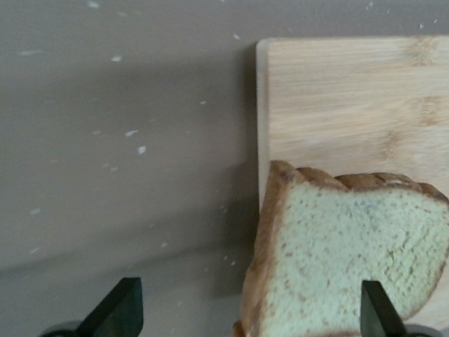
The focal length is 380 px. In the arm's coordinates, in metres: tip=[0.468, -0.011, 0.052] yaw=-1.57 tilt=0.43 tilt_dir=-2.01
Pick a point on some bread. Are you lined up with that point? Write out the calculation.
Bread: at (333, 233)
Going straight down, the gripper lands at: (219, 227)
Error right in the picture ~ 0.058 m
Error up in the picture ~ 0.000 m
Picture right, in the arm's axes = (cos(yaw), sin(yaw)) = (cos(-1.57), sin(-1.57)) = (0.001, -1.000)
Picture up, in the arm's axes = (-sin(yaw), cos(yaw)) = (1.000, 0.001)
Move = error right * picture right + error up * picture up = 0.058 * (0.001, -1.000) + 0.000 * (1.000, 0.001) = (0.000, -0.058) m
Goal = tip + move = (0.468, -0.011) + (0.000, -0.058) = (0.468, -0.069) m
Length of the move = sqrt(0.000**2 + (-0.058)**2) = 0.058 m
Lined up (within 0.02 m)? 0.058 >= 0.02, so no
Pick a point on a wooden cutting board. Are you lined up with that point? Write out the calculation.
Wooden cutting board: at (430, 108)
Going straight down, the gripper lands at: (219, 227)
Error right in the picture ~ 0.135 m
Error up in the picture ~ 0.063 m
Picture right, in the arm's axes = (cos(yaw), sin(yaw)) = (cos(-1.57), sin(-1.57)) = (0.001, -1.000)
Picture up, in the arm's axes = (-sin(yaw), cos(yaw)) = (1.000, 0.001)
Move = error right * picture right + error up * picture up = 0.135 * (0.001, -1.000) + 0.063 * (1.000, 0.001) = (0.063, -0.135) m
Goal = tip + move = (0.468, -0.011) + (0.063, -0.135) = (0.531, -0.146) m
Length of the move = sqrt(0.063**2 + (-0.135)**2) = 0.149 m
Lined up (within 0.02 m)? 0.149 >= 0.02, so no
